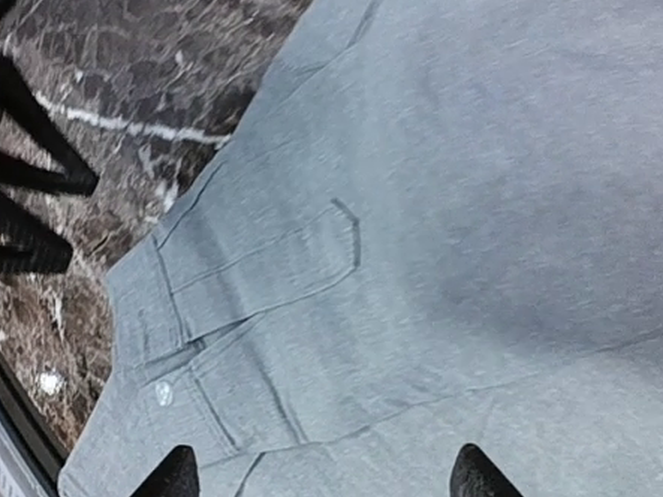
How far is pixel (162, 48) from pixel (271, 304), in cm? roughly 15.2 centimetres
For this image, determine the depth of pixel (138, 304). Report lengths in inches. roughly 9.9 inches
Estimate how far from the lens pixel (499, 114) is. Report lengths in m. roughly 0.163 metres
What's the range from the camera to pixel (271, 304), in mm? roughly 207 millimetres
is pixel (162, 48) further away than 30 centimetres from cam no
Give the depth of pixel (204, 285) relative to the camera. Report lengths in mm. roughly 225 millimetres
